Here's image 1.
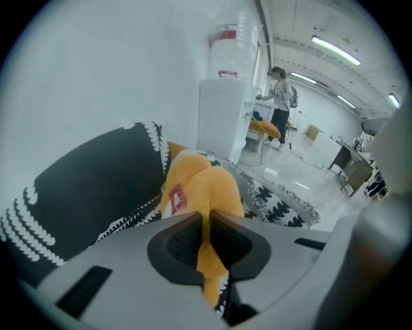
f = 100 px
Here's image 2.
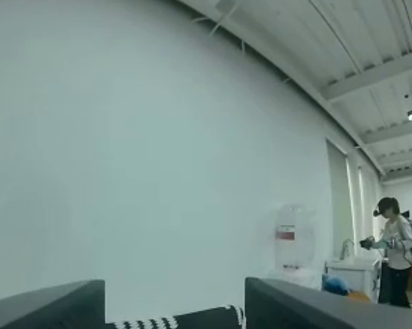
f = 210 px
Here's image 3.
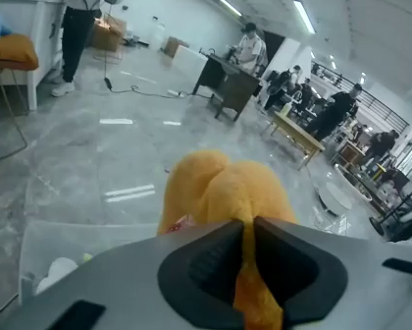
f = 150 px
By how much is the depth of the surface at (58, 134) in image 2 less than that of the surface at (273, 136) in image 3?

1842 millimeters

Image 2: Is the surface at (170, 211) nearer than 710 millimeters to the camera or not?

nope

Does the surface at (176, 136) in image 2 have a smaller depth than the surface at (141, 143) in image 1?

nope

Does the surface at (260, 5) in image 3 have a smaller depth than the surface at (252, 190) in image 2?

nope

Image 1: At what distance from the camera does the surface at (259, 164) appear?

1360 millimeters

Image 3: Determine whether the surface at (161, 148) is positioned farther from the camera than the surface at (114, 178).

yep

